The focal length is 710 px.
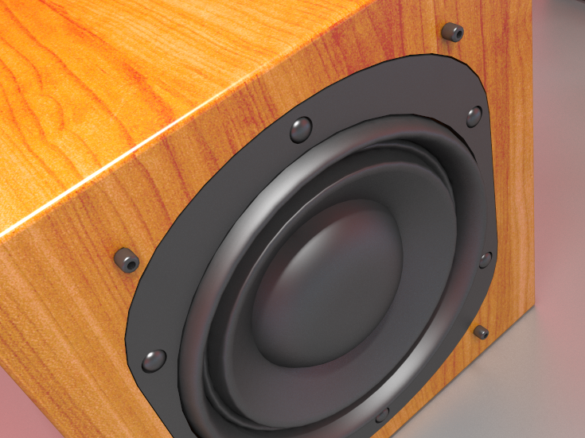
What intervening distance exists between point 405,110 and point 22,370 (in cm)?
24

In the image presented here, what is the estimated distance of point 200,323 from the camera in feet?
1.19

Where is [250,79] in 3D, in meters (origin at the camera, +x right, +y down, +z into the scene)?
(-0.02, -0.06, 0.32)

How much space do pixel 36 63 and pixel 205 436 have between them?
0.76 ft

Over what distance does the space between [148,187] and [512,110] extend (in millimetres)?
267

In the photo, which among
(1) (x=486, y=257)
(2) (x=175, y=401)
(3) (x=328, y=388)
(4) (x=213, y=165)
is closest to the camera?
(4) (x=213, y=165)

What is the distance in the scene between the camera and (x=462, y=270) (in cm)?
52

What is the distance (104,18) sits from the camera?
0.40 meters

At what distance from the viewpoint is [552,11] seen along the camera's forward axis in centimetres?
95

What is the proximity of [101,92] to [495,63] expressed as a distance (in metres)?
0.24

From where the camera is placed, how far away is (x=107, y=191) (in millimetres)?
301

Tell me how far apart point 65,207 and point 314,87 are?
14 centimetres

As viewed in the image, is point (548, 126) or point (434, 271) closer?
point (434, 271)

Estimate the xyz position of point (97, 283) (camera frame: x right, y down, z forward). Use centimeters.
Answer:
(-9, 3, 32)

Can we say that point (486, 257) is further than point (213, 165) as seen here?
Yes

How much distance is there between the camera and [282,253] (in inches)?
16.3

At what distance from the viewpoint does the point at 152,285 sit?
1.12ft

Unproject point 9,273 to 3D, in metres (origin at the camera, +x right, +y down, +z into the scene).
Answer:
(-0.12, 0.02, 0.29)

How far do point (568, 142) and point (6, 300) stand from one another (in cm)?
64

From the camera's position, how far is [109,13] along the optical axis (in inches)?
16.0

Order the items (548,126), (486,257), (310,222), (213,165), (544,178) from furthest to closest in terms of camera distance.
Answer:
(548,126), (544,178), (486,257), (310,222), (213,165)

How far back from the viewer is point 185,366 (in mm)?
377

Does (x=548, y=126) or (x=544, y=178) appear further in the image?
(x=548, y=126)
